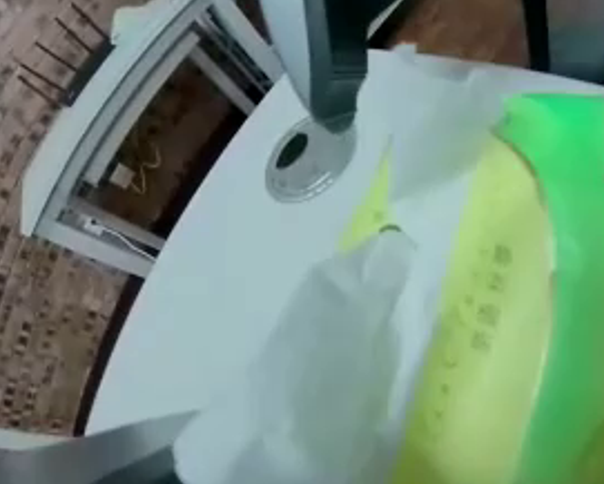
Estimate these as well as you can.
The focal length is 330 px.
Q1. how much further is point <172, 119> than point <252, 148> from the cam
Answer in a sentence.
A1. Point <172, 119> is more remote from the camera than point <252, 148> by 136.3 cm.

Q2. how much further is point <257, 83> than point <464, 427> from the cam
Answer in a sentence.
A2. Point <257, 83> is more remote from the camera than point <464, 427> by 154.9 cm.

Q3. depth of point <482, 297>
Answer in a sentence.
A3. Point <482, 297> has a depth from the camera of 8.0 cm.

